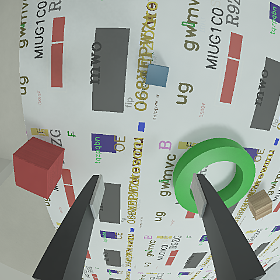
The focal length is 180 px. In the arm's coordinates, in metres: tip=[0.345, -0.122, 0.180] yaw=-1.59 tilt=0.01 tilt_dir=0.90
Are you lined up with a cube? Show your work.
Cube: at (157, 75)
Where the gripper would land: (147, 132)
Gap right in the image ≈ 0.010 m
Gap up in the image ≈ 0.067 m
Image right, in the arm's axes = (cos(yaw), sin(yaw)) = (cos(-1.59), sin(-1.59)) = (-0.019, -1.000)
Image up, in the arm's axes = (-sin(yaw), cos(yaw)) = (1.000, -0.019)
Move = gap right × image right + gap up × image up = 0.010 × (-0.019, -1.000) + 0.067 × (1.000, -0.019) = (0.067, -0.011) m
Target = tip + move = (0.345, -0.122) + (0.067, -0.011) = (0.412, -0.133) m
Length of the move = √(0.067² + (-0.011)²) = 0.068 m
Lined up (within 0.02 m)? 0.068 ≥ 0.02, so no
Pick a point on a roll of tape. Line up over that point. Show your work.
Roll of tape: at (207, 157)
Where the gripper would land: (147, 132)
Gap right in the image ≈ 0.068 m
Gap up in the image ≈ -0.023 m
Image right, in the arm's axes = (cos(yaw), sin(yaw)) = (cos(-1.59), sin(-1.59)) = (-0.019, -1.000)
Image up, in the arm's axes = (-sin(yaw), cos(yaw)) = (1.000, -0.019)
Move = gap right × image right + gap up × image up = 0.068 × (-0.019, -1.000) + (-0.023) × (1.000, -0.019) = (-0.024, -0.068) m
Target = tip + move = (0.345, -0.122) + (-0.024, -0.068) = (0.321, -0.190) m
Length of the move = √((-0.024)² + (-0.068)²) = 0.072 m
Already lined up (within 0.02 m)? 0.072 ≥ 0.02, so no
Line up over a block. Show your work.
Block: at (38, 166)
Where the gripper would land: (147, 132)
Gap right in the image ≈ -0.123 m
Gap up in the image ≈ -0.017 m
Image right, in the arm's axes = (cos(yaw), sin(yaw)) = (cos(-1.59), sin(-1.59)) = (-0.019, -1.000)
Image up, in the arm's axes = (-sin(yaw), cos(yaw)) = (1.000, -0.019)
Move = gap right × image right + gap up × image up = -0.123 × (-0.019, -1.000) + (-0.017) × (1.000, -0.019) = (-0.015, 0.123) m
Target = tip + move = (0.345, -0.122) + (-0.015, 0.123) = (0.330, 0.001) m
Length of the move = √((-0.015)² + 0.123²) = 0.124 m
Already lined up (within 0.02 m)? 0.124 ≥ 0.02, so no
